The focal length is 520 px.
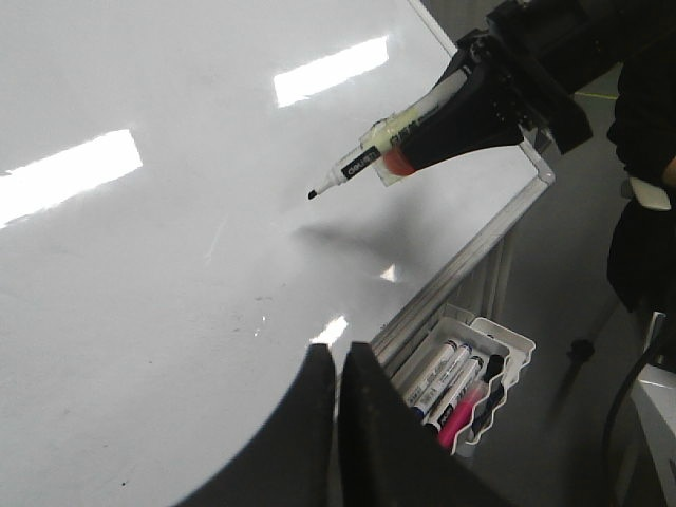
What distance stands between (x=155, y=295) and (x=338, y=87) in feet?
0.876

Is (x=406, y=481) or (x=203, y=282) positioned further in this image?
(x=203, y=282)

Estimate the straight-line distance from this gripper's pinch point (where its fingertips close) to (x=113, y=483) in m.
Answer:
0.191

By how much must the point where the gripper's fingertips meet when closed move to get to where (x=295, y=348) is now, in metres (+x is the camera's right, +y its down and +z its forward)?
(-0.027, 0.041, 0.218)

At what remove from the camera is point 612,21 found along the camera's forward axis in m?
0.296

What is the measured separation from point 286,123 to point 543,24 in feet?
0.658

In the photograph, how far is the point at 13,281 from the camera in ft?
0.863

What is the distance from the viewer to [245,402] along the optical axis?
301 mm

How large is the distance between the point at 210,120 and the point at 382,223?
158 mm

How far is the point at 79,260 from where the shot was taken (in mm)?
285

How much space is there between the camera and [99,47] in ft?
1.155

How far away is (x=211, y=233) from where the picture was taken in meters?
0.336

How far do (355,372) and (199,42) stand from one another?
37.0 centimetres

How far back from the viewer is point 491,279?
2.402 ft

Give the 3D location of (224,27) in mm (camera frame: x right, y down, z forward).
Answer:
(-93, -167, 427)

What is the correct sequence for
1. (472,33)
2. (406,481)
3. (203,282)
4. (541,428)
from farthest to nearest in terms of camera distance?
(541,428) > (472,33) > (203,282) > (406,481)

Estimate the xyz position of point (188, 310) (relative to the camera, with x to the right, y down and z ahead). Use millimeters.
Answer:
(-88, 45, 306)

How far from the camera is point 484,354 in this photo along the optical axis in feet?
1.936

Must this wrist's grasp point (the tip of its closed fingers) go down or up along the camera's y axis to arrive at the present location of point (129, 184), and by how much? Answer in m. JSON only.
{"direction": "up", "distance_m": 0.063}

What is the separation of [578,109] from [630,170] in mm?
920

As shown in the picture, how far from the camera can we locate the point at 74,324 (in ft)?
0.886

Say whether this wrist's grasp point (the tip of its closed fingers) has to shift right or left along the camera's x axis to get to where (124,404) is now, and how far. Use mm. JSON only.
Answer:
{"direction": "left", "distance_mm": 108}

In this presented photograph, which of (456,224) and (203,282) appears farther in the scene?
(456,224)

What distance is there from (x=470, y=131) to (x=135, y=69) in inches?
9.04

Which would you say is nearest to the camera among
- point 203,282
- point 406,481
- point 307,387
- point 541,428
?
point 406,481

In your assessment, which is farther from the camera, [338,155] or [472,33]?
[338,155]

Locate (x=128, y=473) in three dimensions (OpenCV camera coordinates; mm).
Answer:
(-102, 117, 254)
